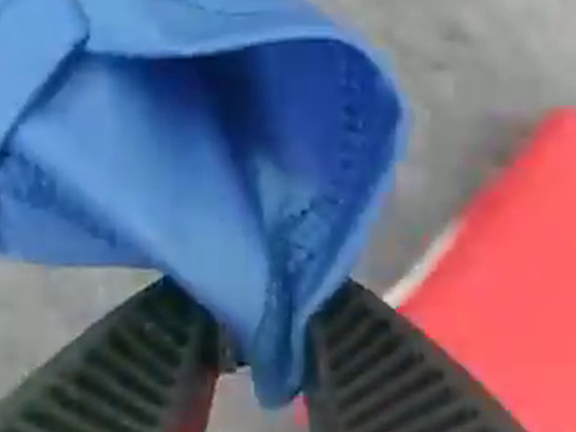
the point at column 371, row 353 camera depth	11.1 centimetres
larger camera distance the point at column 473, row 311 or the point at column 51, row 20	The point at column 473, row 311
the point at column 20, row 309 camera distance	28.4 centimetres
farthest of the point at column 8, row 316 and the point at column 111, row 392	The point at column 8, row 316
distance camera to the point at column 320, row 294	12.1 centimetres
